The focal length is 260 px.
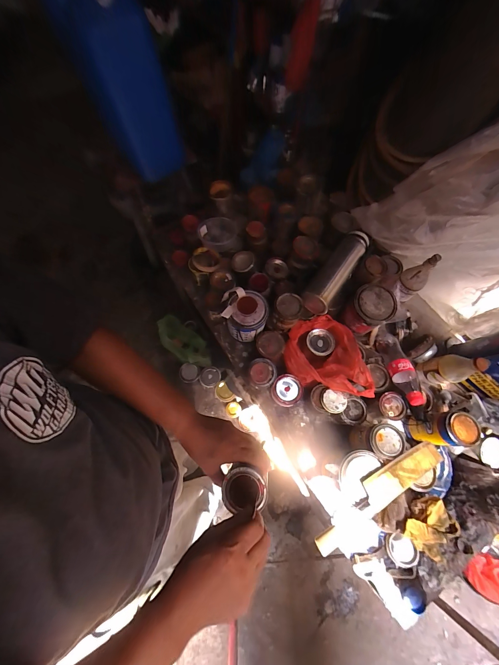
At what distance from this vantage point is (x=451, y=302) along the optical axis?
0.82m

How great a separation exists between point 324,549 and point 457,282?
79.0 cm

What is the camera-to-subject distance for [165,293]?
5.253ft

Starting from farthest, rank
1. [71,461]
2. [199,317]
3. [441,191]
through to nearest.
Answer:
[199,317]
[441,191]
[71,461]

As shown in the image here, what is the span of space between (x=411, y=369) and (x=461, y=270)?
1.189ft

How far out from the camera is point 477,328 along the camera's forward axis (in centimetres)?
75.9

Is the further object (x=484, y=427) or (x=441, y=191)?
(x=441, y=191)

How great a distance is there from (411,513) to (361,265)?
1.877 ft

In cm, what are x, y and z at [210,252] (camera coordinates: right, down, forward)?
(-11.5, -23.7, 76.8)

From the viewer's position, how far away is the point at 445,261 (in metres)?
0.73

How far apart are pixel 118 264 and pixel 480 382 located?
1.80m

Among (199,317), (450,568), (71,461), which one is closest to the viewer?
(71,461)

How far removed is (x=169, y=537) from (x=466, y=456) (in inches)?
27.04

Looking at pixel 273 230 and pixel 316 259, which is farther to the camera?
pixel 273 230

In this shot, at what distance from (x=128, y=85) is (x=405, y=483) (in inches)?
46.28

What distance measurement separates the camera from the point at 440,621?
1.12 m

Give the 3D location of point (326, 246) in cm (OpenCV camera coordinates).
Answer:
(23.0, -25.8, 77.5)

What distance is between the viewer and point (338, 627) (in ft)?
3.70

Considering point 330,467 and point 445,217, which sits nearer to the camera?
point 330,467

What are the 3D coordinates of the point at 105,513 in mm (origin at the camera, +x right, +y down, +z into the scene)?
(-160, 201, 288)

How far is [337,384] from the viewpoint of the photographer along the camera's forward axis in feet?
1.96

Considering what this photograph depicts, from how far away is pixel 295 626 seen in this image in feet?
3.47

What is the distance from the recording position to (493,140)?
651 mm
